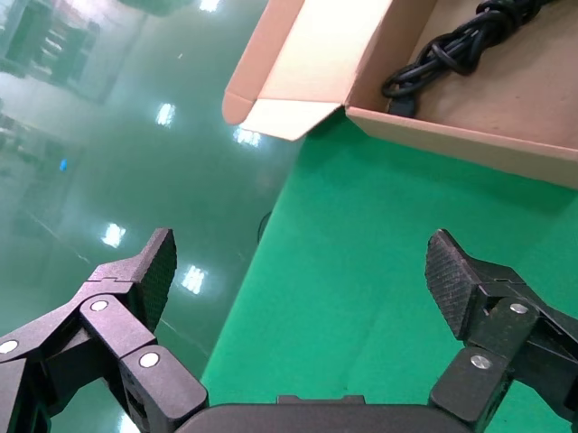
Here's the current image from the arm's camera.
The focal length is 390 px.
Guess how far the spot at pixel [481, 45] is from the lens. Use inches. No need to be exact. 13
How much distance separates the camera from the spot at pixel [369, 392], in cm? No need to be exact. 32
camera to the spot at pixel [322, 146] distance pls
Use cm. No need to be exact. 41
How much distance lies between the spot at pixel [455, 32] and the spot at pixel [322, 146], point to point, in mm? 152
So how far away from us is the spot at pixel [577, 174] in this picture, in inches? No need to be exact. 10
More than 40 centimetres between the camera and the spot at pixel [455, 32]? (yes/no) No.
